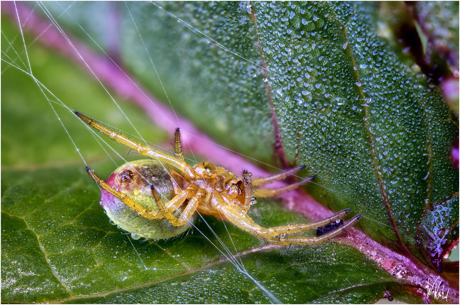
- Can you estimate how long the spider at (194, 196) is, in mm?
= 12
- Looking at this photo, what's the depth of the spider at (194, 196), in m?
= 0.016
